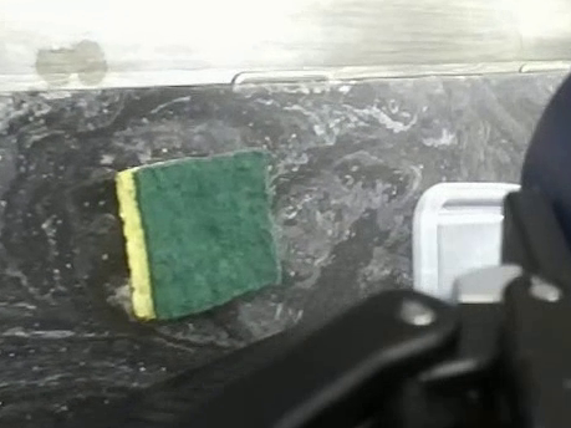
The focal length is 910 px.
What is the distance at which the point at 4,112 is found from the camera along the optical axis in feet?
1.33

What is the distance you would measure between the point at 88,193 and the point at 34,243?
3.4 centimetres

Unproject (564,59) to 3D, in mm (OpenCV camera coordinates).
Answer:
(845, -469, 2670)

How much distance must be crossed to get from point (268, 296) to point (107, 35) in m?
1.15

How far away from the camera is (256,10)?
1.80 m

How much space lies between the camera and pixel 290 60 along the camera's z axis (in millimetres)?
1854

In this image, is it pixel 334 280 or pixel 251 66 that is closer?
pixel 334 280

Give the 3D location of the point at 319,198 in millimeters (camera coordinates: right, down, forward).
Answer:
(20, -9, 532)

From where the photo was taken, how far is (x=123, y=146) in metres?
0.44

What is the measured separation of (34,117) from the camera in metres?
0.41

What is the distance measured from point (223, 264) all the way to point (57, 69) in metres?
1.11

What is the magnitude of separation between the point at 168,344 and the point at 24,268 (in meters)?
0.08

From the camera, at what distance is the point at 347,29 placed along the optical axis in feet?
6.50

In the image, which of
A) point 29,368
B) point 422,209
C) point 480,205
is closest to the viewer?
point 29,368

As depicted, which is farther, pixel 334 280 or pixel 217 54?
pixel 217 54

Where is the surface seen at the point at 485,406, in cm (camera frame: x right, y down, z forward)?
(2.7, 2.6, 12.4)

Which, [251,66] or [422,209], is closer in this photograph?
[422,209]

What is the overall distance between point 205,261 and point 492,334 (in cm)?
33.5

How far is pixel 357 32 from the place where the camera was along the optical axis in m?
2.01

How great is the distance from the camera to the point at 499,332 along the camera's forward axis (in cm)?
12.5

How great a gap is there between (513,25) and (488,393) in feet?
8.15

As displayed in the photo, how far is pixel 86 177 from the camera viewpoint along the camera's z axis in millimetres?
430

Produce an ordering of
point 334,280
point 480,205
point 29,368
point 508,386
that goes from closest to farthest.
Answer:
point 508,386, point 29,368, point 334,280, point 480,205
